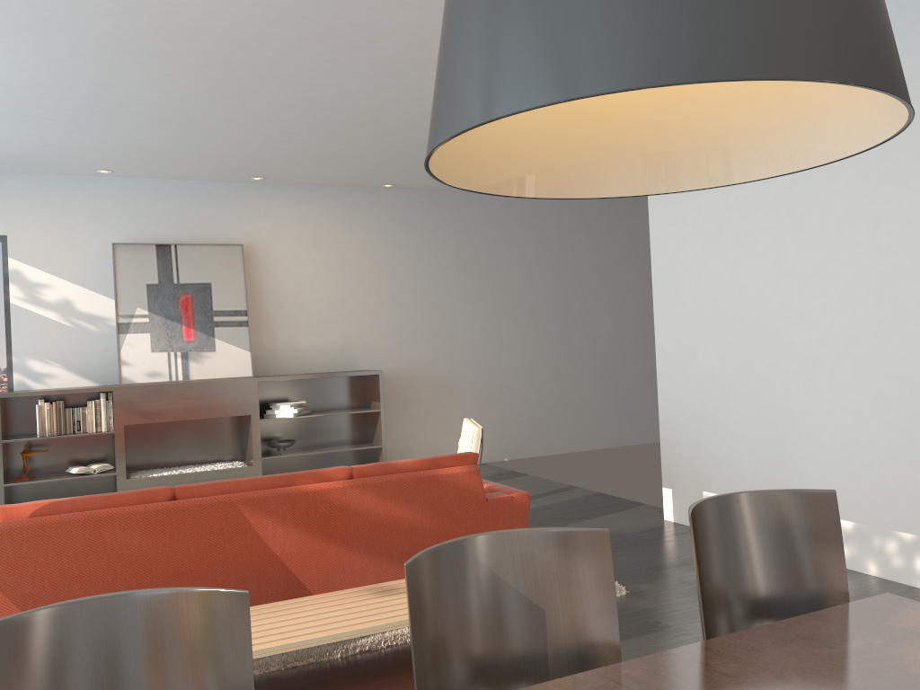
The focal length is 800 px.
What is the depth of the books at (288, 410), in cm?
780.1
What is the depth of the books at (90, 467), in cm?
704.3
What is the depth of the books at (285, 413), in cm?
780.1
